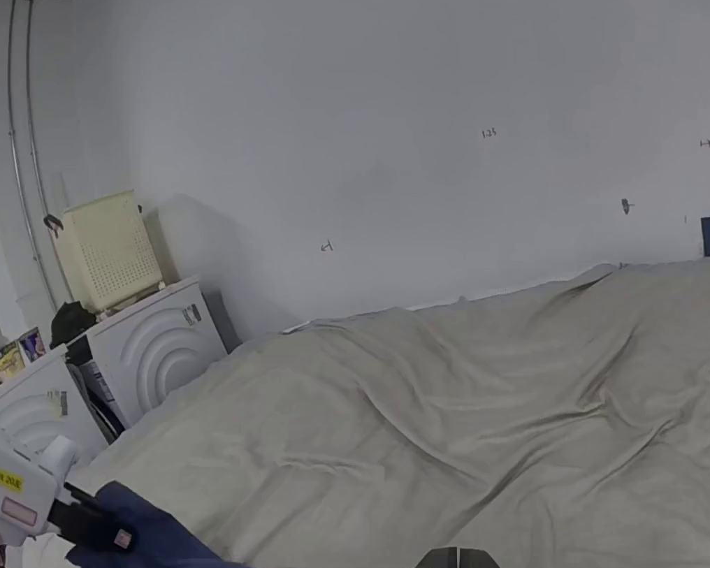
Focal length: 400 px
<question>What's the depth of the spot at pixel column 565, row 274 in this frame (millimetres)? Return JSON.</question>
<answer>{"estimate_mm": 1066}</answer>
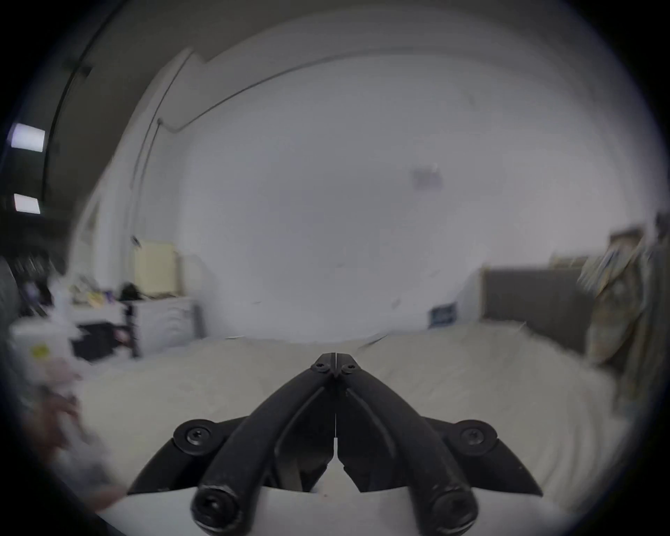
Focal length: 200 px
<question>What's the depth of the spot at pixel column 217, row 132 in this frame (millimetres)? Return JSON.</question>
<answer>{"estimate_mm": 1599}</answer>
